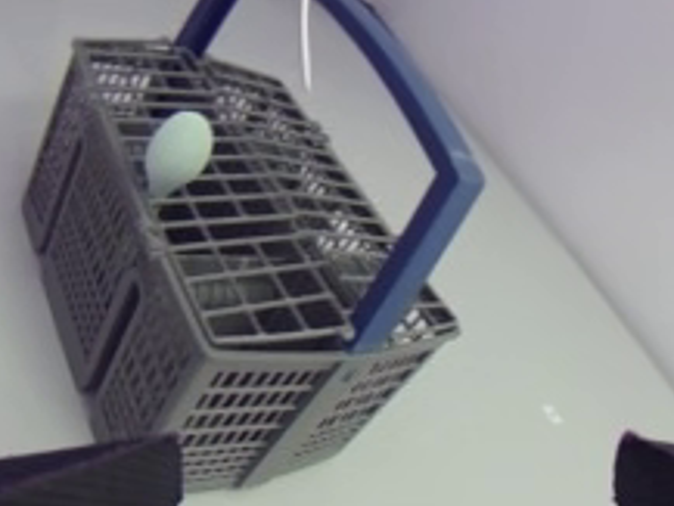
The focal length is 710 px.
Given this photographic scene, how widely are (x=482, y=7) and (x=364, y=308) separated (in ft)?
2.808

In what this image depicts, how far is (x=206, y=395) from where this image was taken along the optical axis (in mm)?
271

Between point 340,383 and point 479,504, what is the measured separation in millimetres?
196

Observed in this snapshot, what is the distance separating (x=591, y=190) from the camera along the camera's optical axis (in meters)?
0.852

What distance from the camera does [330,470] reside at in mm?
394

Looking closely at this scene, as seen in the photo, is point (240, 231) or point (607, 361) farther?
point (607, 361)

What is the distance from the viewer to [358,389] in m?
0.334

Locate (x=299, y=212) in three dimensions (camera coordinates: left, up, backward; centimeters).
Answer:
(1.8, 1.9, -34.1)

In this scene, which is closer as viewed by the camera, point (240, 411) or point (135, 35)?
point (240, 411)

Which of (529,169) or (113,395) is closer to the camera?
(113,395)

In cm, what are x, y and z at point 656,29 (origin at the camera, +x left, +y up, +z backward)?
(-39.4, 28.4, -78.8)

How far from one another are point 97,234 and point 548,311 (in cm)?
50.6

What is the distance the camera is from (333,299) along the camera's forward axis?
0.961 feet

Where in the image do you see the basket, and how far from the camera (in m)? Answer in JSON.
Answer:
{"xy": [231, 280], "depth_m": 0.274}

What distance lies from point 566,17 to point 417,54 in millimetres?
282

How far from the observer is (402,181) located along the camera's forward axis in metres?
0.747

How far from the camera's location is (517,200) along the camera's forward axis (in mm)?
904

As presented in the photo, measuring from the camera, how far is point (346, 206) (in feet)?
1.236
